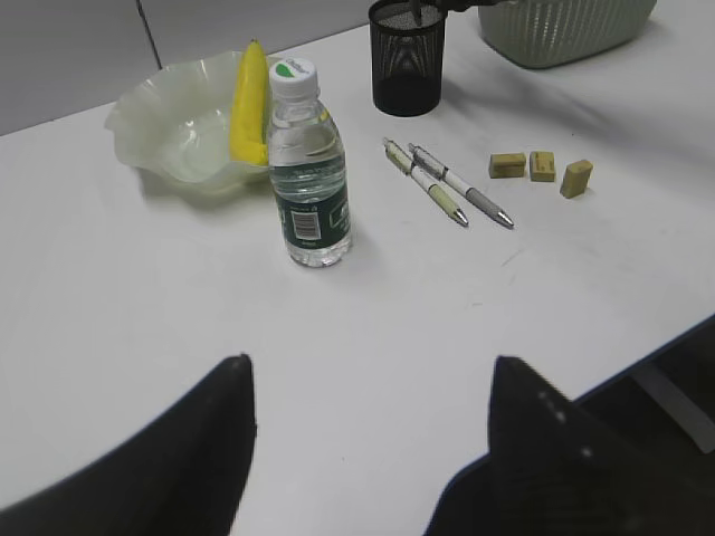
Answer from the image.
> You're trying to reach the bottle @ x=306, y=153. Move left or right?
My answer: left.
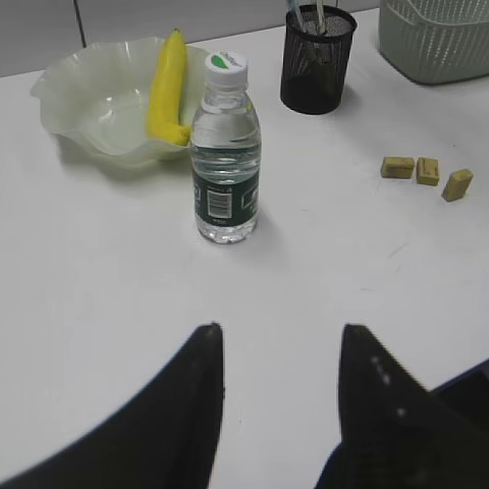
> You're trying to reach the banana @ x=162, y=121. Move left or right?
My answer: left.
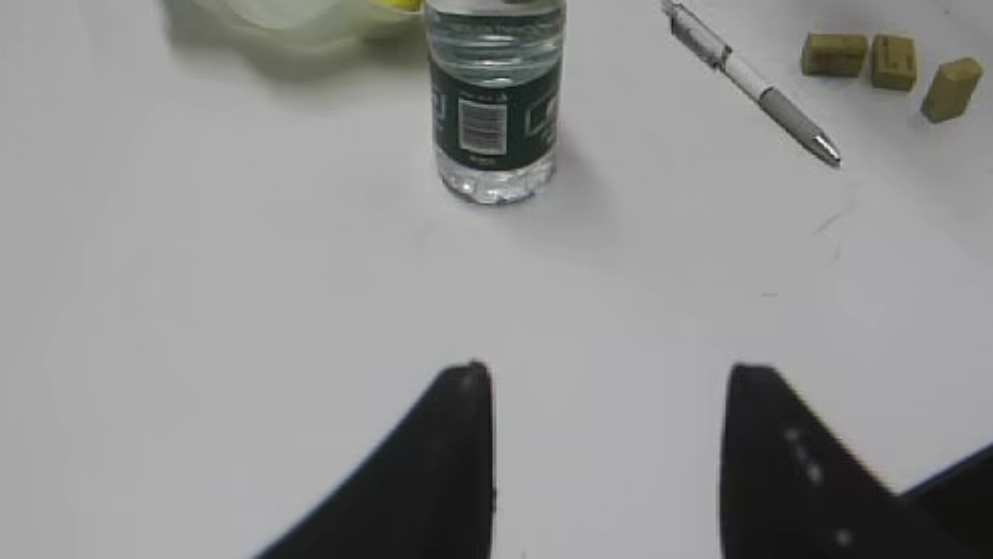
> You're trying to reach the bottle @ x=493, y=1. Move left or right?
My answer: left.
